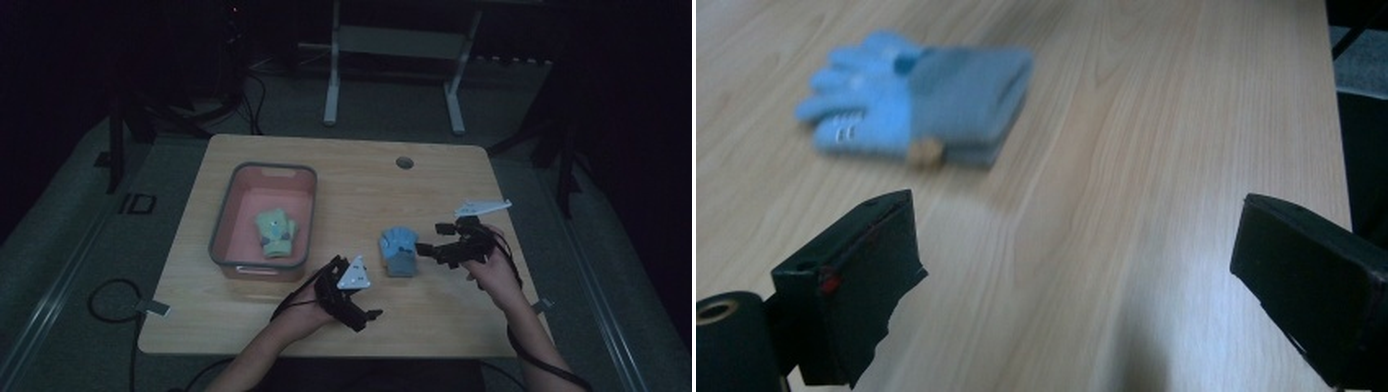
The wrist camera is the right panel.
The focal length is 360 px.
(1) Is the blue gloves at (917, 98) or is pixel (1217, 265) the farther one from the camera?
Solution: The blue gloves at (917, 98).
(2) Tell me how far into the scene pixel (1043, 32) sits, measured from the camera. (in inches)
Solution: 9.5 inches.
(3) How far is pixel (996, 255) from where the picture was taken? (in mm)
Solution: 153 millimeters.
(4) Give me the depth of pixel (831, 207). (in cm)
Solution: 17.1 centimeters.
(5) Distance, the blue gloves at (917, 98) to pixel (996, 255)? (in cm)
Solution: 9.2 centimeters.
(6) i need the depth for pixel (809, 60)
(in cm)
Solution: 23.9 centimeters.
